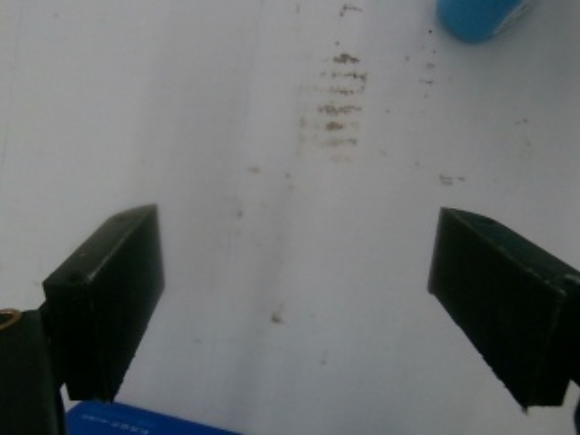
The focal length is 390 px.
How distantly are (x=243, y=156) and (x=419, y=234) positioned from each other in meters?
0.127

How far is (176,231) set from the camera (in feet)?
0.889

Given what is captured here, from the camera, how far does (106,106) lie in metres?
0.273

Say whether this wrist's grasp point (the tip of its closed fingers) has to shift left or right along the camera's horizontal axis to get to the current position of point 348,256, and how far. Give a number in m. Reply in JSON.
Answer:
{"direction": "right", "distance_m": 0.038}

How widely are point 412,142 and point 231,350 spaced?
0.609 ft

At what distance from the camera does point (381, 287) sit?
26.5 cm

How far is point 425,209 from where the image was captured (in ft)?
0.864

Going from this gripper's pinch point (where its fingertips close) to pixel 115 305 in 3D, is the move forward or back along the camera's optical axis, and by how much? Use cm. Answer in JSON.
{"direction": "back", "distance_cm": 4.0}

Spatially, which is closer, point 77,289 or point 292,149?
point 77,289

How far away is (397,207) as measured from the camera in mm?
264

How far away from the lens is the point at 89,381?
70 mm

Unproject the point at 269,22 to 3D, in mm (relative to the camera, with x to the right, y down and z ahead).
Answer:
(-15, -133, 267)

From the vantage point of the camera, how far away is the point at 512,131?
261 mm

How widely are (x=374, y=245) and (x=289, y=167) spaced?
0.251ft

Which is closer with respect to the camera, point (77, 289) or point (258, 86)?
point (77, 289)

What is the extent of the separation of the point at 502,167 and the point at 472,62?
70 mm

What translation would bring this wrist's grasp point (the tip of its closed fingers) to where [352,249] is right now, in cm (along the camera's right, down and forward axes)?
(4.1, 1.3, 15.2)

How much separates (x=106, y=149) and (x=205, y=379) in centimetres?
17.9

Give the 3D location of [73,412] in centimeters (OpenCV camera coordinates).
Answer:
(-15.1, 13.6, 26.0)

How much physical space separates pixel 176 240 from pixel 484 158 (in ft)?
0.691

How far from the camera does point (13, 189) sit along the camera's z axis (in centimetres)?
27.7

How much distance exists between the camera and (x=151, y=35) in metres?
0.272

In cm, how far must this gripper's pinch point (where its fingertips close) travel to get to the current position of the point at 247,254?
15.9

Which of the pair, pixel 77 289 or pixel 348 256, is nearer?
pixel 77 289

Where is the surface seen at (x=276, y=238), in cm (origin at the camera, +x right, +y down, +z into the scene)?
(-1.0, 1.4, 26.8)
